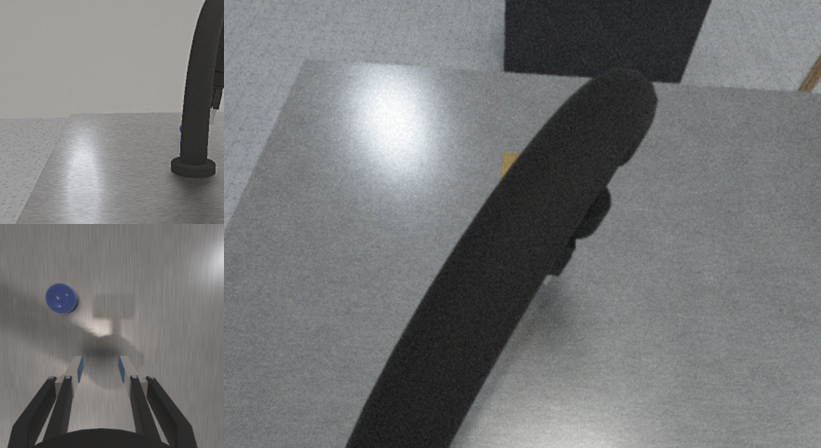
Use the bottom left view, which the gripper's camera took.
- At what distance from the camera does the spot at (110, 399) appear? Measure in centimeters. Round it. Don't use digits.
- twenty centimetres
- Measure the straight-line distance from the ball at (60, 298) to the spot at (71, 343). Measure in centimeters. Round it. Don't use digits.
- seven centimetres
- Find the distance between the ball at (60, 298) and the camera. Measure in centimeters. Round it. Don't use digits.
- fifteen centimetres
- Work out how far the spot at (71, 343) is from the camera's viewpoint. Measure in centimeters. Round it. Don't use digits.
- nineteen centimetres
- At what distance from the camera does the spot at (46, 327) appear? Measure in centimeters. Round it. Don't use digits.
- nineteen centimetres
